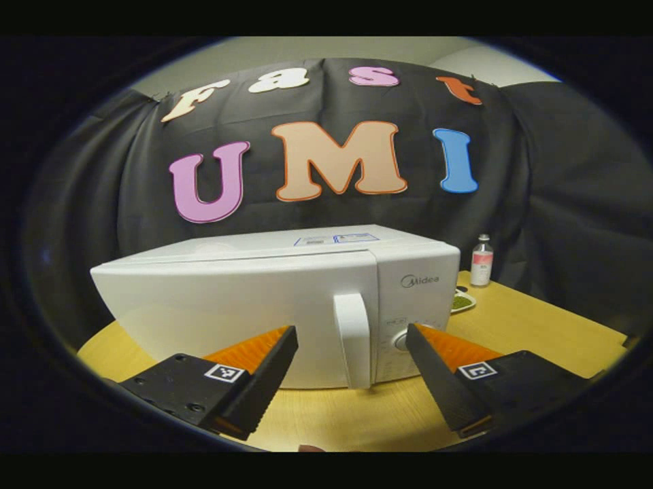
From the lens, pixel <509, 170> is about 45.7 cm away.
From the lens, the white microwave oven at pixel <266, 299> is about 16.1 cm away.
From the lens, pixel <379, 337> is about 17.4 cm away.
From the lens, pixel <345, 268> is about 15.6 cm away.
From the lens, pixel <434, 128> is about 49.9 cm away.
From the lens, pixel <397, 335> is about 17.4 cm away.
